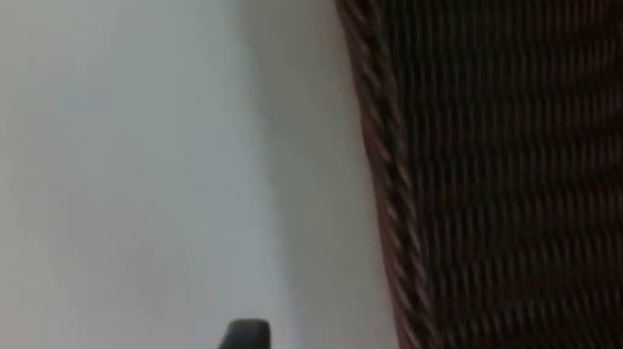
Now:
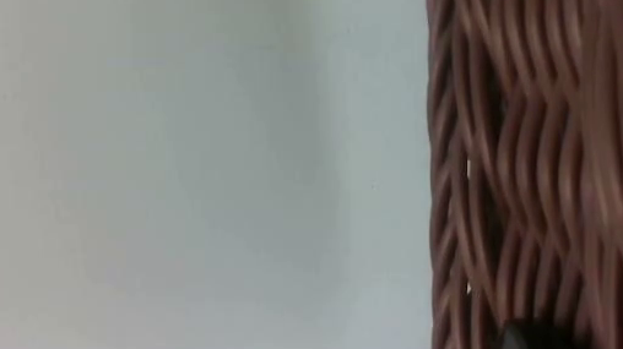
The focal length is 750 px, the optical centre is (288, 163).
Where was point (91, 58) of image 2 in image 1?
[77, 131]
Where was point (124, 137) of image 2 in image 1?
[128, 203]
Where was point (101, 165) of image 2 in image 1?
[109, 237]
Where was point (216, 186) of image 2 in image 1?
[238, 231]
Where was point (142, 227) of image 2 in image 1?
[167, 291]
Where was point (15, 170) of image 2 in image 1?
[23, 261]
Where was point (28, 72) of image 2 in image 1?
[17, 161]
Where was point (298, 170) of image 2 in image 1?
[327, 194]
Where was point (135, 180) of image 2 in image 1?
[149, 244]
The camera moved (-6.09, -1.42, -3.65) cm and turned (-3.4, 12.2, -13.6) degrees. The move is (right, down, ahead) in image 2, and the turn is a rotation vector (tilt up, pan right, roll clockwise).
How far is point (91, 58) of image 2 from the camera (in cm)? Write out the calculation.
In image 1: (77, 131)
Lens distortion: small
Without the rotation = (77, 131) rotated by (3.4, -12.2, 13.6) degrees = (-89, 8)
Parallax in x = -89 - 91 = -180 px
Pixels from centre = -89 - 288 = -377 px
Depth = (focal length · move right - pixels from centre · move ahead) / parallax = (750 · (-6.09) - (-377) · (-3.65)) / (-180) = (-4567.5 - 1376.05) / (-180) = -5943.55 / (-180) = 33.0 cm
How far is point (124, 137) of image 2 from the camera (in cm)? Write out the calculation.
In image 1: (128, 203)
Lens distortion: small
Without the rotation = (128, 203) rotated by (3.4, -12.2, 13.6) degrees = (-48, 99)
Parallax in x = -48 - 124 = -172 px
Pixels from centre = -48 - 288 = -336 px
Depth = (focal length · move right - pixels from centre · move ahead) / parallax = (750 · (-6.09) - (-336) · (-3.65)) / (-172) = (-4567.5 - 1226.4) / (-172) = -5793.9 / (-172) = 33.7 cm
